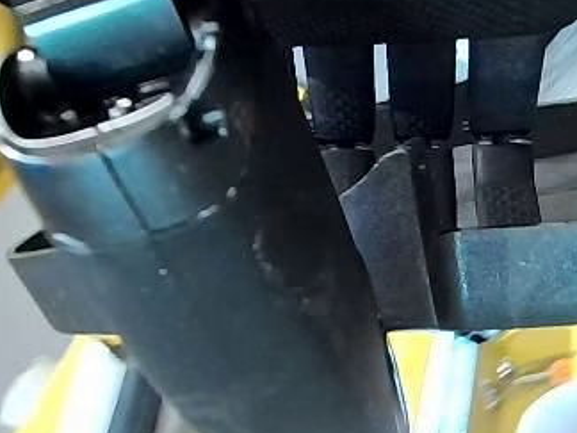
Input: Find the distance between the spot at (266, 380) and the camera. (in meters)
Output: 0.065
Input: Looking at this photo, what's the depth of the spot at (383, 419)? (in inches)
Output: 3.0
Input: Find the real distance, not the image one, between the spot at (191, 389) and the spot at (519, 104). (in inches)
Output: 3.0
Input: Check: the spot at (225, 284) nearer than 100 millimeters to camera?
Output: yep
